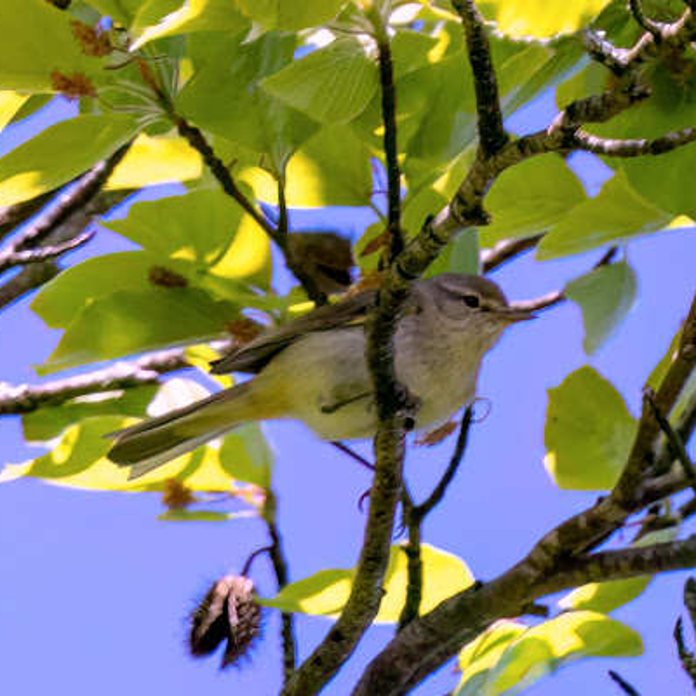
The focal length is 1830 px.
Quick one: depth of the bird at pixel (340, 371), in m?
Approximately 0.542 m.

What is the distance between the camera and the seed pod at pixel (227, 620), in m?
Approximately 0.483 m.

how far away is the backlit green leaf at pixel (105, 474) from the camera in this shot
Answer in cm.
Approximately 47.7 cm.

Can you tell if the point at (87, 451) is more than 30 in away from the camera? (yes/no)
No.

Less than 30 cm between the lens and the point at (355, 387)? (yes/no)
No.

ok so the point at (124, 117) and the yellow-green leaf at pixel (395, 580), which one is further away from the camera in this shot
The yellow-green leaf at pixel (395, 580).

